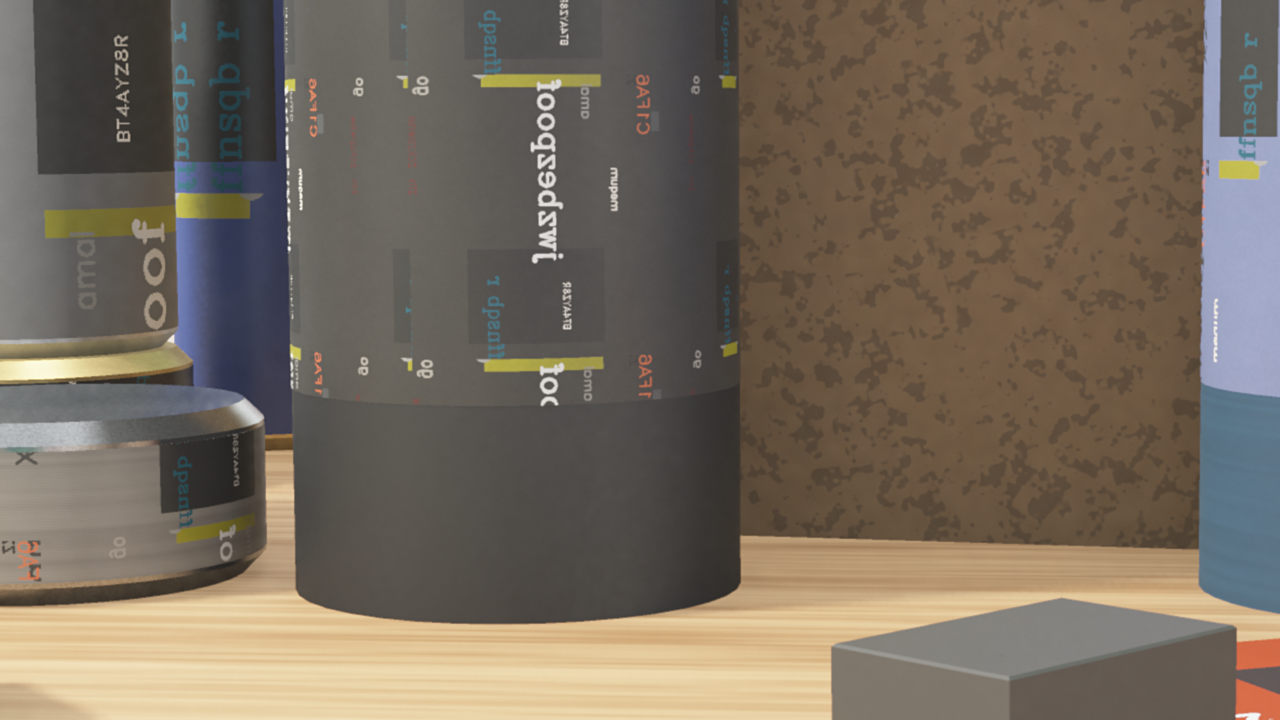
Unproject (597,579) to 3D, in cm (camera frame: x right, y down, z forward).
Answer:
(-0.8, 4.0, 47.8)

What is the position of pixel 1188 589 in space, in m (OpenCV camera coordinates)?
(0.106, 0.044, 0.506)

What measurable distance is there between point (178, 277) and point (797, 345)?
23.7 cm

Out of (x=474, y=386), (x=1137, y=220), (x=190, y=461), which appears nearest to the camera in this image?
(x=474, y=386)

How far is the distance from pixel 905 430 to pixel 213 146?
24.9cm

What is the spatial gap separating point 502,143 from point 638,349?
0.045m

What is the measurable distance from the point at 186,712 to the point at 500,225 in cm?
11.1

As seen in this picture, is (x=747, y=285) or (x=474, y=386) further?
(x=747, y=285)

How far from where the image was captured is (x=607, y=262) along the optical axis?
47.4cm

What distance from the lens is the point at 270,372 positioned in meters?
0.729

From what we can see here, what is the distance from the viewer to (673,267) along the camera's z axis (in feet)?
1.581

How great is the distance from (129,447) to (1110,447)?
0.205 meters

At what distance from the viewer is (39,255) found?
62.9 cm

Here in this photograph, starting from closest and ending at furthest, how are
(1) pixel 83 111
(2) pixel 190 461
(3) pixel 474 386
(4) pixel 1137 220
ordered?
1. (3) pixel 474 386
2. (2) pixel 190 461
3. (4) pixel 1137 220
4. (1) pixel 83 111

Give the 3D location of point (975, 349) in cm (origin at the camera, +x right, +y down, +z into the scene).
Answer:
(7.2, -0.2, 56.0)

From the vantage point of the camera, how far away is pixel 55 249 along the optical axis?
63.0 cm

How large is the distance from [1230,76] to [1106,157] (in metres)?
0.068

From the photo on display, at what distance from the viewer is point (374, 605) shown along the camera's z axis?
483 mm

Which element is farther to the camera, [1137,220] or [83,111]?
[83,111]

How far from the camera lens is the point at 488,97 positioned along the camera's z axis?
46.7 cm

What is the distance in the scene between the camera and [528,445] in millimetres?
473

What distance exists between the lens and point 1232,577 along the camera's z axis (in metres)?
0.490
